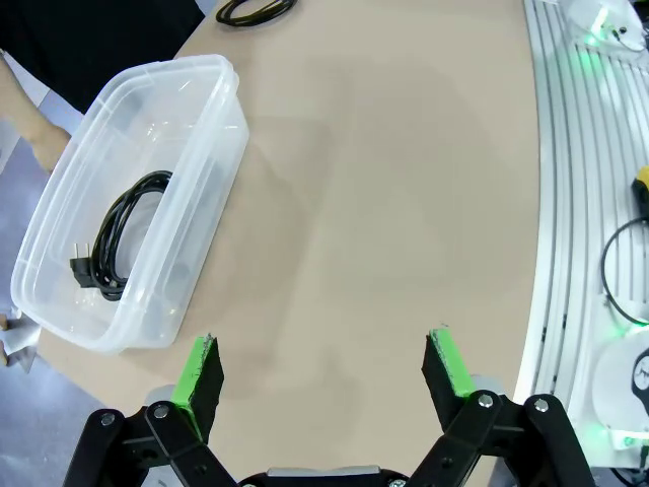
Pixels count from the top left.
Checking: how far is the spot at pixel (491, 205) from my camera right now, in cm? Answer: 36 centimeters.
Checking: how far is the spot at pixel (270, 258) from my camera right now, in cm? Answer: 39 centimeters.
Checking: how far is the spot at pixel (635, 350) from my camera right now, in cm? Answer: 36 centimeters.
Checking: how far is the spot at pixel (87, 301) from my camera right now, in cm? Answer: 40 centimeters.
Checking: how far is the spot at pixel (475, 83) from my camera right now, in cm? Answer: 42 centimeters.
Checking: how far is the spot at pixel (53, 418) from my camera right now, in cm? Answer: 134 centimeters.
